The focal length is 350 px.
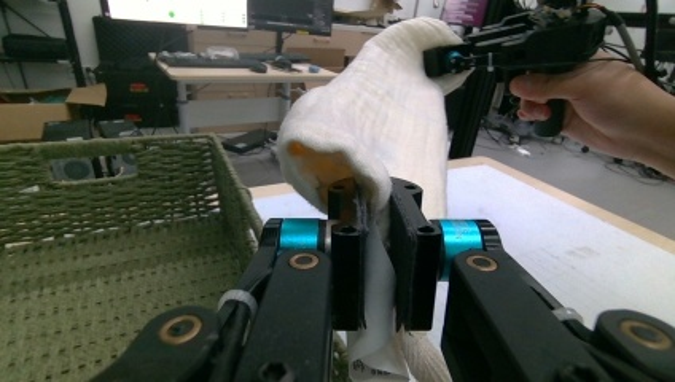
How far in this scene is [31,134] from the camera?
203.3cm

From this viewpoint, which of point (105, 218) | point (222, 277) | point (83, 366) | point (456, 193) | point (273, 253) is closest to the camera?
point (273, 253)

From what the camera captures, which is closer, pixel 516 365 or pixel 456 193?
pixel 516 365

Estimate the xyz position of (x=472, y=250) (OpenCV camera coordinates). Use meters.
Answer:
(0.029, 0.013, 0.076)

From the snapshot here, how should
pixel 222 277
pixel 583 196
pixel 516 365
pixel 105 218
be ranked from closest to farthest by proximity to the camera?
pixel 516 365 < pixel 222 277 < pixel 105 218 < pixel 583 196

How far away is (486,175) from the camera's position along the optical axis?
71.9 cm

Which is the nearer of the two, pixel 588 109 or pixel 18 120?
pixel 588 109

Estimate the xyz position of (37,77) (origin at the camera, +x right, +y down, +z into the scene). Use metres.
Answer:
(-2.178, -0.827, 2.486)

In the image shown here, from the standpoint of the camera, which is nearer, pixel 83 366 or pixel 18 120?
pixel 83 366

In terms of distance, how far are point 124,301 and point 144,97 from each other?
2.62 m

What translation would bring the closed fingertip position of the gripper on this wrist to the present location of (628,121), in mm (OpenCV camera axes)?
(223, -63, 161)

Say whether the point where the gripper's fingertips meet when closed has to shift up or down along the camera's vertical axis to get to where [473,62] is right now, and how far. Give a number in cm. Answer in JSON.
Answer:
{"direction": "up", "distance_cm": 11.5}

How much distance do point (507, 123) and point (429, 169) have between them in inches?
149.26

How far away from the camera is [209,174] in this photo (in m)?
0.44

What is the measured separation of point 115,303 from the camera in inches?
12.72

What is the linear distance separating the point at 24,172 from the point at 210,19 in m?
1.53

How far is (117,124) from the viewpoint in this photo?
1.69 m

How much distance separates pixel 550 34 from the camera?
25.8 cm

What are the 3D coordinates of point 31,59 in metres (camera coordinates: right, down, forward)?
(-2.063, -0.885, 2.308)

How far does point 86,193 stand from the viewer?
15.15 inches

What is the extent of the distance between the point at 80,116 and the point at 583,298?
2.67m

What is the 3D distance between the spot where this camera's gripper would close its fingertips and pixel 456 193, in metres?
0.56

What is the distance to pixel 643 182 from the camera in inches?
108.50

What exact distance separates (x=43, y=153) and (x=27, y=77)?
2.98 metres

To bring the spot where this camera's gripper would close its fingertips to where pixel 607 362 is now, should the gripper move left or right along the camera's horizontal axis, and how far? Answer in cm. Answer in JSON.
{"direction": "right", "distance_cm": 3.0}

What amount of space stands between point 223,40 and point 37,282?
234.1cm

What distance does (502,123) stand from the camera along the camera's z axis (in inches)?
139.15
